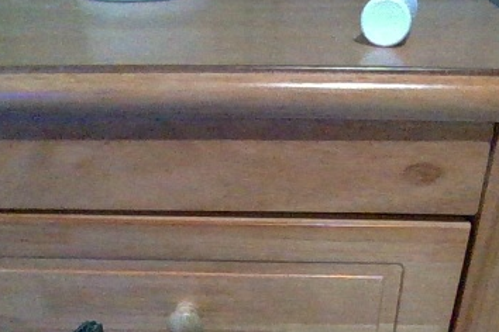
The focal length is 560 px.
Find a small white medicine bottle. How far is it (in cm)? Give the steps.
Position in the image: (386, 16)
Edge pixels: (360, 16), (413, 16)
Apparent size = 413 − 360 = 53 px
Actual size ≈ 3.2 cm
Depth = focal length × actual size ÷ apparent size = 560 × 3.2 ÷ 53 = 33.8 cm
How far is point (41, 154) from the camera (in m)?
0.338
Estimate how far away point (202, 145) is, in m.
0.331
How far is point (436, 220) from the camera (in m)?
0.363
